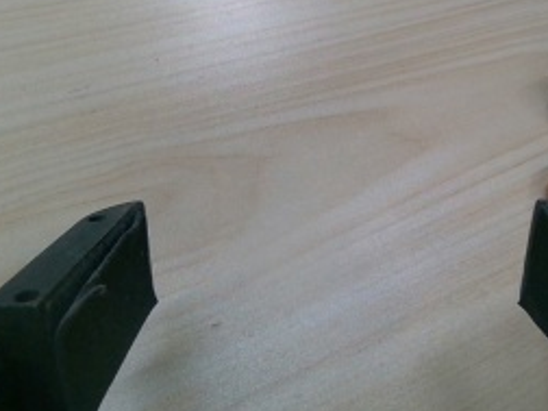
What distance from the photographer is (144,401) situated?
0.116 m

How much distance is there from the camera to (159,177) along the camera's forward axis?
14.6 cm

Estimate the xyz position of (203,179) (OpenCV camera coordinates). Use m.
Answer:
(-0.022, -0.008, 0.146)

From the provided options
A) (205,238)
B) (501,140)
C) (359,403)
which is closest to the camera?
(359,403)

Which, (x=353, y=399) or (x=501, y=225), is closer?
(x=353, y=399)

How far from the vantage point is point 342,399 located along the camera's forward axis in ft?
0.383

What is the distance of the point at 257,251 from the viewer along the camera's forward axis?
13.5 centimetres

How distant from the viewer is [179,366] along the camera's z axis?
120mm

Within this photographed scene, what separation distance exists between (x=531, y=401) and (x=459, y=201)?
59mm

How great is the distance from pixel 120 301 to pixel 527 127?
0.477 ft

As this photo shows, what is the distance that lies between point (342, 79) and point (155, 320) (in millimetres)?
103

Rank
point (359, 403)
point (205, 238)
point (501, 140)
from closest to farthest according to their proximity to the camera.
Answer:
point (359, 403) < point (205, 238) < point (501, 140)

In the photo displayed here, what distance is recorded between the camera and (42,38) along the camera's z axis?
17.2 cm

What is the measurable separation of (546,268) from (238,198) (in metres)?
0.085

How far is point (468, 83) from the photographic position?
17.0cm

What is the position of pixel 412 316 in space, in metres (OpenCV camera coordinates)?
(0.038, 0.030, 0.127)

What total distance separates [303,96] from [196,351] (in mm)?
91

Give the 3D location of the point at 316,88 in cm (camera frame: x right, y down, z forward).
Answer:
(1.5, -4.2, 16.6)

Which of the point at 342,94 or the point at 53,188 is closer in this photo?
the point at 53,188

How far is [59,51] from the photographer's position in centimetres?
17.0

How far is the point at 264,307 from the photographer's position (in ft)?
0.418

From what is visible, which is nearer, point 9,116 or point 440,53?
point 9,116

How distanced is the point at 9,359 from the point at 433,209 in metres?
0.117
